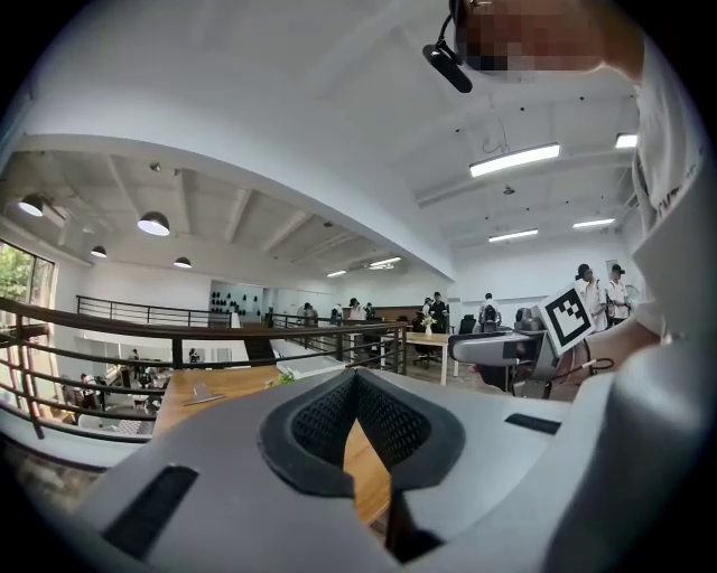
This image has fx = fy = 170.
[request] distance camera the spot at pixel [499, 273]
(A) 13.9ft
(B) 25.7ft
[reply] (A) 13.9ft
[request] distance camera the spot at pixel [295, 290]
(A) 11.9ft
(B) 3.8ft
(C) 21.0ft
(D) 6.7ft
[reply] (C) 21.0ft
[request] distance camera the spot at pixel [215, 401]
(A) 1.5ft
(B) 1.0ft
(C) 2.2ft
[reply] (A) 1.5ft
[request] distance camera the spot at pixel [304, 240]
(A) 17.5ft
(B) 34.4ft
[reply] (A) 17.5ft
